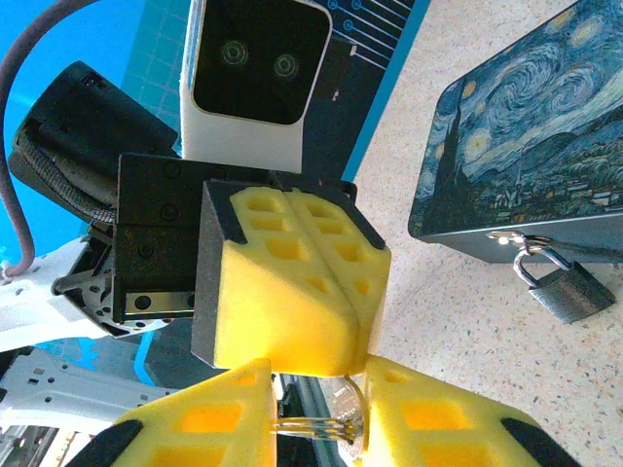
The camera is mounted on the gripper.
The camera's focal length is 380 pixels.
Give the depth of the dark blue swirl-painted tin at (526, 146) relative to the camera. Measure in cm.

Approximately 20.5 cm

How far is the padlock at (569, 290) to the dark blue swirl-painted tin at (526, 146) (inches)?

Approximately 3.3 in

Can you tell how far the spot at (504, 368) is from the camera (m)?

Approximately 0.259 m

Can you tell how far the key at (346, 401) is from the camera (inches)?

Approximately 3.6 in

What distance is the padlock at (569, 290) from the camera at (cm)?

Approximately 21.0 cm

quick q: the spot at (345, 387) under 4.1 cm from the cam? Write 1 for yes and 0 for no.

0

